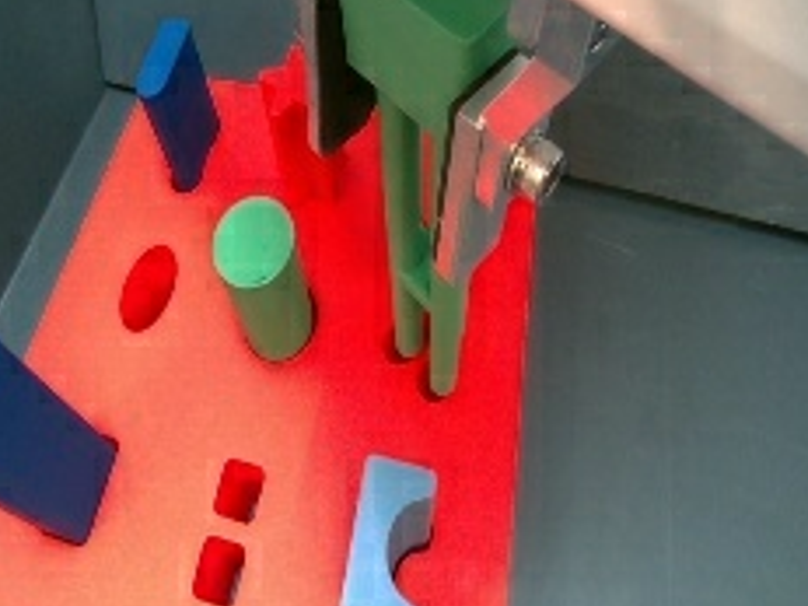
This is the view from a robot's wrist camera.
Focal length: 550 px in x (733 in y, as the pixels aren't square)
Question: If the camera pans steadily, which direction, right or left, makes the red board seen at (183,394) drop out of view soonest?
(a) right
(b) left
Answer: a

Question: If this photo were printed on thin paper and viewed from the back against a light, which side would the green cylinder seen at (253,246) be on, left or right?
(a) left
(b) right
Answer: b

